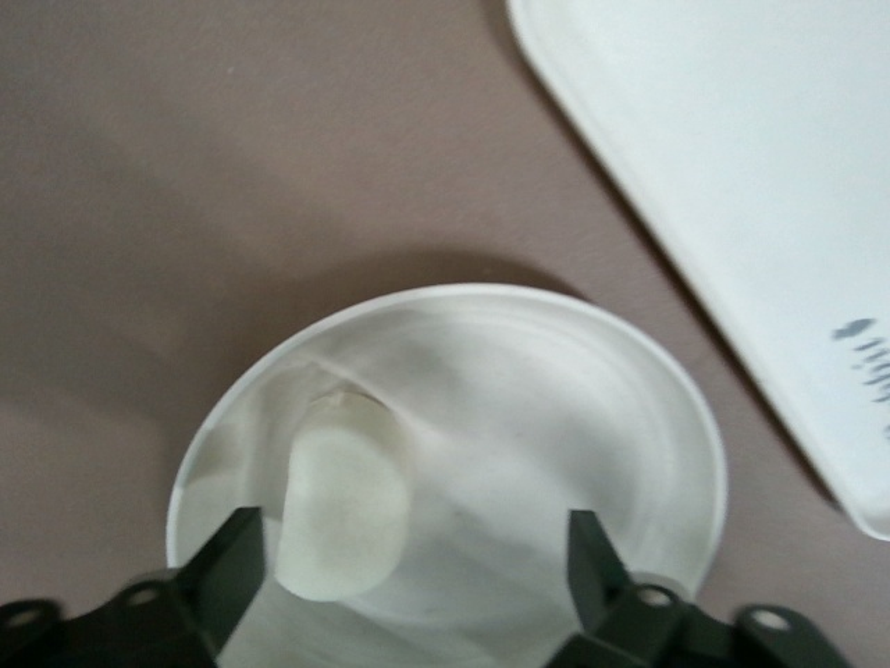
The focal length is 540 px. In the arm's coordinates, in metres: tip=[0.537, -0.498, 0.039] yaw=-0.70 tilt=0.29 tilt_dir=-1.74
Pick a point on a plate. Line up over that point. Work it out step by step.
Plate: at (538, 407)
Spot straight below the gripper: (411, 516)
Error right in the image ≈ 0.050 m
Error up in the image ≈ 0.023 m
Image right, in the arm's axes = (cos(yaw), sin(yaw)) = (cos(-0.70), sin(-0.70)) = (0.765, -0.644)
Image up, in the arm's axes = (-sin(yaw), cos(yaw)) = (0.644, 0.765)
Move = error right · image right + error up · image up = 0.050 · (0.765, -0.644) + 0.023 · (0.644, 0.765) = (0.053, -0.015) m
Goal = tip + move = (0.537, -0.498) + (0.053, -0.015) = (0.590, -0.513) m
Distance to move = √(0.053² + (-0.015)²) = 0.055 m
Lined up already (within 0.02 m)? 0.055 ≥ 0.02, so no
